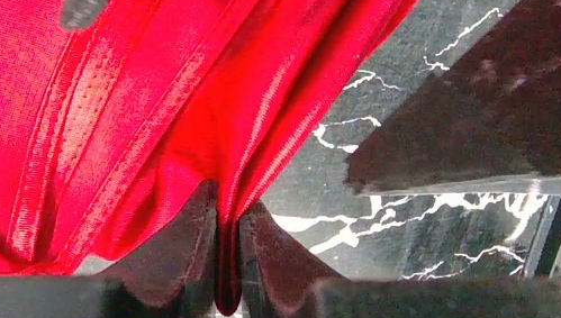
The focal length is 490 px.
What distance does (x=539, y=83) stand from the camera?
11.1 centimetres

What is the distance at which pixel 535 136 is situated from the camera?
0.351ft

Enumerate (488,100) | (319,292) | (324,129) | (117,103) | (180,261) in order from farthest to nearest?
(324,129) > (117,103) > (488,100) > (180,261) > (319,292)

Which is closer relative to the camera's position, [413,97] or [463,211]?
[413,97]

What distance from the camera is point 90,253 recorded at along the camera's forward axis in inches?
5.87

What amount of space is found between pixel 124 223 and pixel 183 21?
0.218ft

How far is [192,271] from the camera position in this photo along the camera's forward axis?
82 mm

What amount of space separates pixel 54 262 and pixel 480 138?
0.402 ft

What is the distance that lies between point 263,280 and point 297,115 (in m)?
0.057

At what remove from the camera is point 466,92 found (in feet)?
0.412

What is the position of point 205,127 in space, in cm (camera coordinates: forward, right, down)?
(15.2, -2.4, -1.0)

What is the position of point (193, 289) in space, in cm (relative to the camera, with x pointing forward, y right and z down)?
(7.6, -1.4, 2.0)

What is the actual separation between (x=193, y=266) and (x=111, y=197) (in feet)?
0.246

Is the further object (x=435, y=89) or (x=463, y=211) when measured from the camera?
(x=463, y=211)

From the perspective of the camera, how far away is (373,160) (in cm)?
14.2

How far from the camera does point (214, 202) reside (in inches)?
4.97

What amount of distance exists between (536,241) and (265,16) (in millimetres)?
256

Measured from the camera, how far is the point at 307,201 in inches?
8.27

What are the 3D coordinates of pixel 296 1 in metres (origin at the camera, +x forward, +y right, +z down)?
(0.129, 0.004, -0.042)

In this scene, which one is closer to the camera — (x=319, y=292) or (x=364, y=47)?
(x=319, y=292)

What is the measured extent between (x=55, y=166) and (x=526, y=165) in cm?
12.3

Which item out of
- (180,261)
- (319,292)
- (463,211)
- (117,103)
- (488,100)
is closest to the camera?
(319,292)

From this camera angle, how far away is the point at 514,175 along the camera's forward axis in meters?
0.108
